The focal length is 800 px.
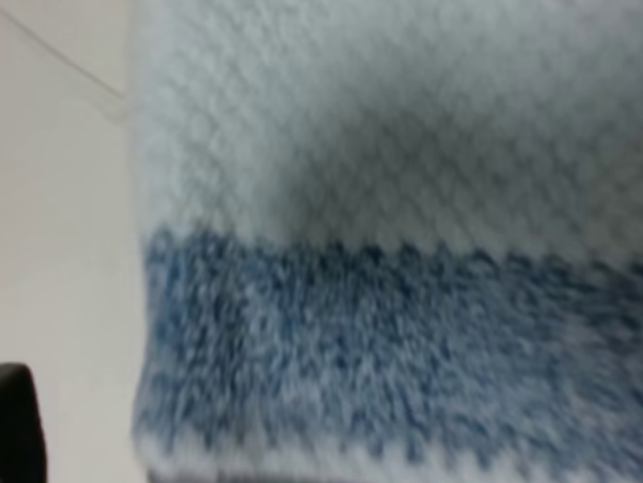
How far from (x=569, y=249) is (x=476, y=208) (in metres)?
0.021

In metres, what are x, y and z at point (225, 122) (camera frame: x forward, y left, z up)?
(0.187, 0.022, 0.028)

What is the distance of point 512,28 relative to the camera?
168 millimetres

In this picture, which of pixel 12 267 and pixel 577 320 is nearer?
pixel 577 320

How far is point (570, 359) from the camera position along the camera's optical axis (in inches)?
6.69

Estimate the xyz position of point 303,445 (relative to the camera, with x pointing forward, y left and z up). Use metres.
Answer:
(0.184, 0.004, -0.046)

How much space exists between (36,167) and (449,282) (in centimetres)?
12.8

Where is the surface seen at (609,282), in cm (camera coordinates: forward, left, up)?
(16.8, -6.0, -0.8)

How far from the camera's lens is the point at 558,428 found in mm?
170

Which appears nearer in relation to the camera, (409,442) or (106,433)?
(409,442)

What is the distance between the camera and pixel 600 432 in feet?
0.548

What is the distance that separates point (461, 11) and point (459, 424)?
3.49 inches

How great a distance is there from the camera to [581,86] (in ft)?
0.544

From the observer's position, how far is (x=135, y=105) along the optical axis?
8.14 inches

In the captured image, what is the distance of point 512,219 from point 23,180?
143mm

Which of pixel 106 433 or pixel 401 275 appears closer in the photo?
pixel 401 275

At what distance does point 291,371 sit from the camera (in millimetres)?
185

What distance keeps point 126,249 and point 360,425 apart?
90mm

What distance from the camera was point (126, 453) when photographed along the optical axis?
0.782 ft

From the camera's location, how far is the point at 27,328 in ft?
0.790

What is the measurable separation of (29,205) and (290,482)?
113mm
